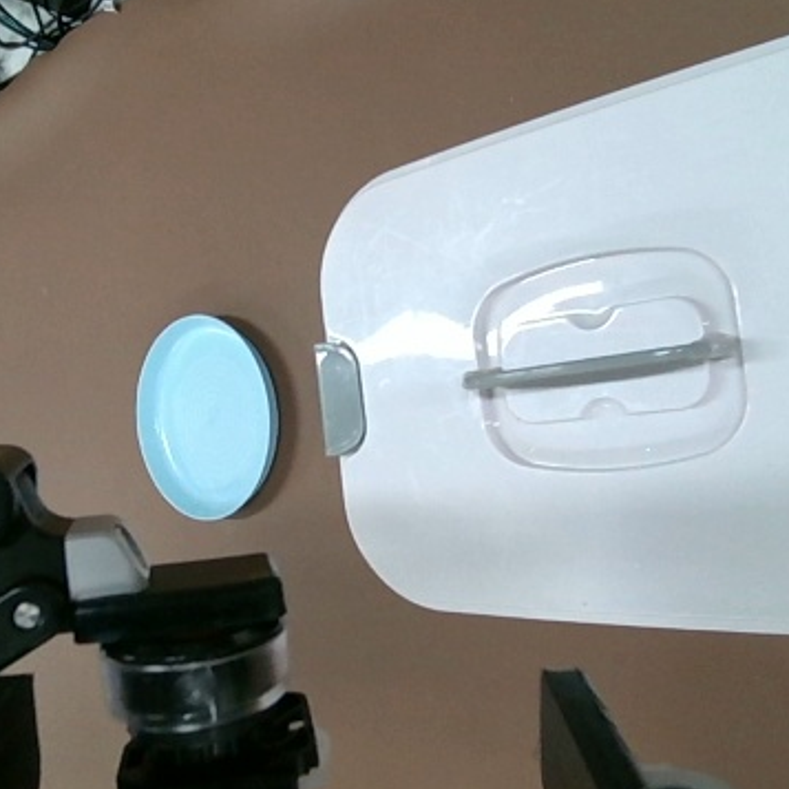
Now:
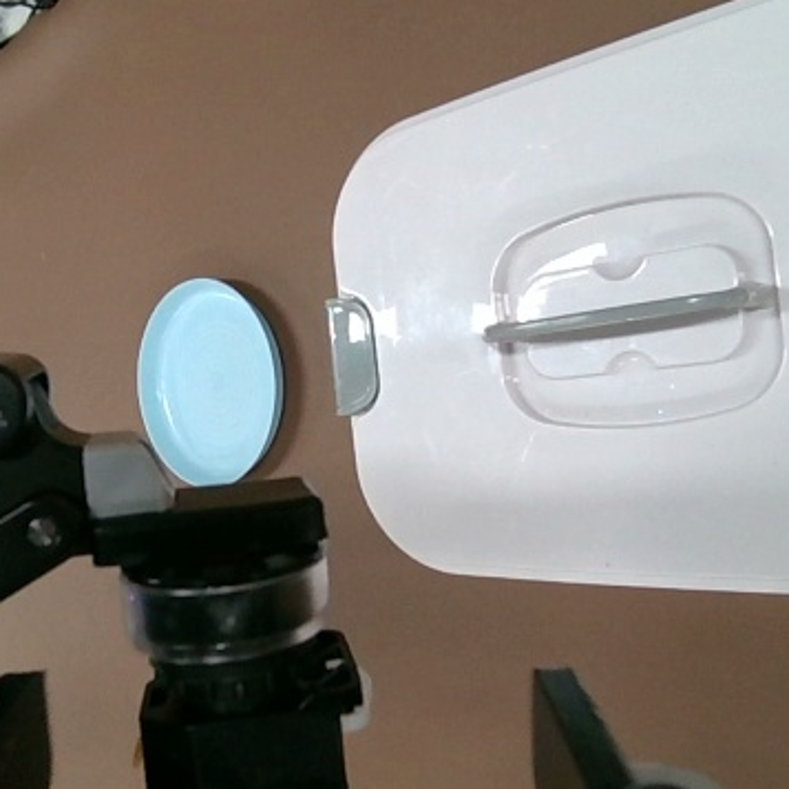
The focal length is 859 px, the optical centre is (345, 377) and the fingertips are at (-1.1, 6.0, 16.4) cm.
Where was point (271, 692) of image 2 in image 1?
[235, 756]
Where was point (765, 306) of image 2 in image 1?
[729, 356]
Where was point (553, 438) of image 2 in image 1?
[532, 480]
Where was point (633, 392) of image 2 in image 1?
[606, 437]
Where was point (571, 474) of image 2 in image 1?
[549, 515]
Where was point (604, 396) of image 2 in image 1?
[579, 441]
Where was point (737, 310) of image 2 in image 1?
[702, 360]
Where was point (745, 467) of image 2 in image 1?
[714, 510]
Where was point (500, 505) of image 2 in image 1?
[481, 545]
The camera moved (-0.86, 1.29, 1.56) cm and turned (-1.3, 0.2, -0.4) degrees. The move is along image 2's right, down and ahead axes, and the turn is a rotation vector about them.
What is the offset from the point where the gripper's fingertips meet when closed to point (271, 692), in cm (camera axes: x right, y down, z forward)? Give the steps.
Match in image 1: (235, 756)
Lens distortion: small
Corrected for the turn = (235, 756) rotated by (1.3, -0.2, 0.4) degrees = (230, 732)
Shift in x = 230 − 271 = -41 px
Pixels from centre = 230 − 345 = -115 px
Depth = (focal length × move right − pixels from centre × move ahead) ÷ shift = (859 × (-0.86) − (-115) × 1.56) ÷ (-41) = (-738.74 − (-179.4)) ÷ (-41) = -559.34 ÷ (-41) = 13.6 cm
Right of the camera = (x − centre x) × depth ÷ focal length = (271 − 345) × 13.6 ÷ 859 = -1.2 cm
Down from the camera = (y − centre y) × depth ÷ focal length = (692 − 377) × 13.6 ÷ 859 = 5.0 cm
From the fingertips = (right, down, depth) − fingertips = (-1.2, 5.0, 13.6) − (-1.1, 6.0, 16.4) = (-0.1, -1.0, -2.8) cm
Between the fingers? maybe
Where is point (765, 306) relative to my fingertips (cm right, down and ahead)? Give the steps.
Match in image 1: (729, 356)
Lens distortion: small
Corrected for the turn = (729, 356) rotated by (1.3, -0.2, 0.4) degrees = (726, 339)
Shift in x = 726 − 765 = -39 px
Pixels from centre = 726 − 345 = 381 px
Depth = (focal length × move right − pixels from centre × move ahead) ÷ shift = (859 × (-0.86) − 381 × 1.56) ÷ (-39) = (-738.74 − 594.36) ÷ (-39) = -1333.1 ÷ (-39) = 34.2 cm
Right of the camera = (x − centre x) × depth ÷ focal length = (765 − 345) × 34.2 ÷ 859 = 16.7 cm
Down from the camera = (y − centre y) × depth ÷ focal length = (306 − 377) × 34.2 ÷ 859 = -2.8 cm
From the fingertips = (right, down, depth) − fingertips = (16.7, -2.8, 34.2) − (-1.1, 6.0, 16.4) = (17.8, -8.8, 17.8) cm
Between the fingers? no
